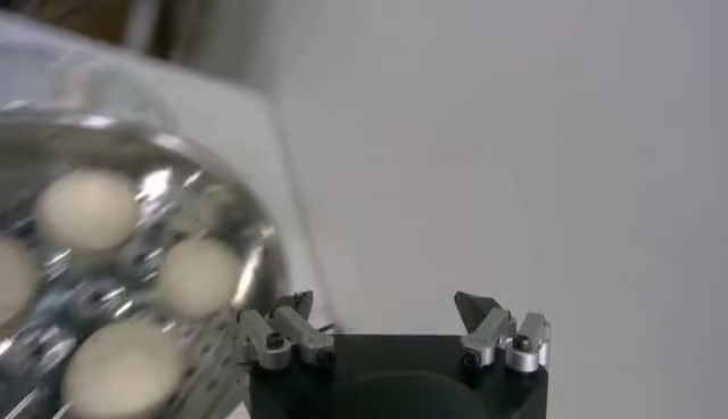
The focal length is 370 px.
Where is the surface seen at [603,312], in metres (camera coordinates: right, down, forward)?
(0.219, 0.094, 0.345)

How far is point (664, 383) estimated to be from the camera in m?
0.306

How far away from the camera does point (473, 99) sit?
1.576 ft

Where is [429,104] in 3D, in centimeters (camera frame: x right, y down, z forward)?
(8.9, -15.5, 54.0)

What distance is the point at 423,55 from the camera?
0.554 metres

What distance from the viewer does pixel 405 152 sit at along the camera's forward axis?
569 millimetres

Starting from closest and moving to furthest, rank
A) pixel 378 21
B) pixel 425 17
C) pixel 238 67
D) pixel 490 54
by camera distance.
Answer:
pixel 490 54
pixel 425 17
pixel 378 21
pixel 238 67

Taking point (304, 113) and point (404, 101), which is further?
point (304, 113)

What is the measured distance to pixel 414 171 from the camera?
1.823 ft

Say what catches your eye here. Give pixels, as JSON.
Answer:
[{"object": "steamer", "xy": [256, 239]}]

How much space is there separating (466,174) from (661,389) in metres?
0.285

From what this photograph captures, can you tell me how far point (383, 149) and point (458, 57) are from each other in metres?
0.175

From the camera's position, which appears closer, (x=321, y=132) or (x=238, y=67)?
(x=321, y=132)

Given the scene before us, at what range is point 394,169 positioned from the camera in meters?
0.583

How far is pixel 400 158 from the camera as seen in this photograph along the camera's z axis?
0.576m

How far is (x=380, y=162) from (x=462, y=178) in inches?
6.30

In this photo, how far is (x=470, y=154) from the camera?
0.477 m

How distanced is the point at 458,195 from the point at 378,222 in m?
0.156
